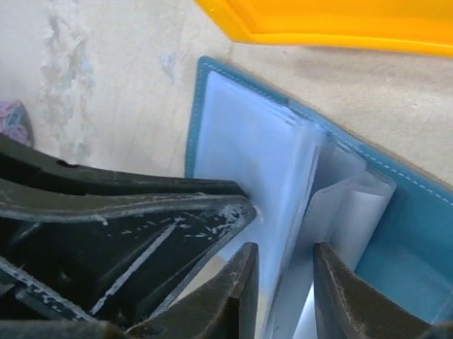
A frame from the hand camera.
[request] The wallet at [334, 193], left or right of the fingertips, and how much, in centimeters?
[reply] right 1.8 cm
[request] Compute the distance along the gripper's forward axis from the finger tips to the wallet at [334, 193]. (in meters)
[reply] roughly 0.022 m
